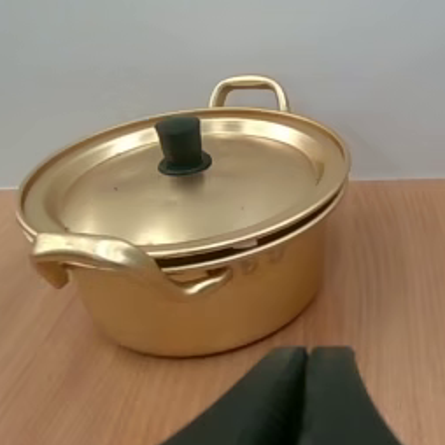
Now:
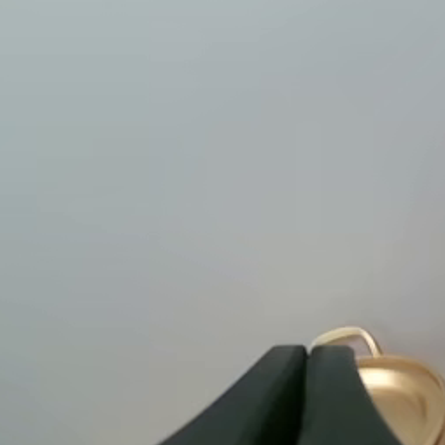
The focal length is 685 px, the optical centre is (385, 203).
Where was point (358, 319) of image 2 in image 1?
[273, 73]
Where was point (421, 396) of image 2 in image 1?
[321, 161]
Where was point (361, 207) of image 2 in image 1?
out of view
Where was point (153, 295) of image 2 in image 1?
out of view
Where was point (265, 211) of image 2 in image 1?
out of view
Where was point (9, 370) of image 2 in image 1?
out of view
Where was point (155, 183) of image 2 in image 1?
out of view
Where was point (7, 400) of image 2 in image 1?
out of view
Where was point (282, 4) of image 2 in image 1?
out of view
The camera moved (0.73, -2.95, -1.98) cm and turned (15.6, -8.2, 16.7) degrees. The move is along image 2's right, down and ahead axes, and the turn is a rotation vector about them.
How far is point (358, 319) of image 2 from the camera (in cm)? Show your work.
In image 1: (273, 73)
Lens distortion: small
With the camera's turn undone = (273, 73) rotated by (-15.6, 8.2, -16.7) degrees = (367, 282)
Shift in y = 282 - 319 = -37 px
Pixels from centre = 282 - 203 = 79 px
Depth = (focal length * move down - pixels from centre * move ahead) / shift = (685 * (-2.95) - 79 * (-1.98)) / (-37) = (-2020.75 - (-156.42)) / (-37) = -1864.33 / (-37) = 50.4 cm
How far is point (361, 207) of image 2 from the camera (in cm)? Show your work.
In image 1: out of view, so can't triangulate
Depth ≈ 48.2 cm
